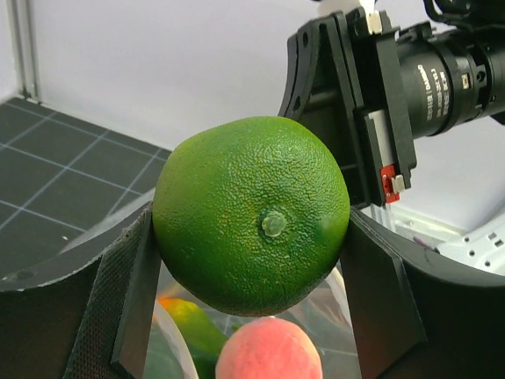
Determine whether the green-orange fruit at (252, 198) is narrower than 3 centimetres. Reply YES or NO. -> NO
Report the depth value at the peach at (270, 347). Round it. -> 22 centimetres
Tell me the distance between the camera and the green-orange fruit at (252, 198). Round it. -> 11 centimetres
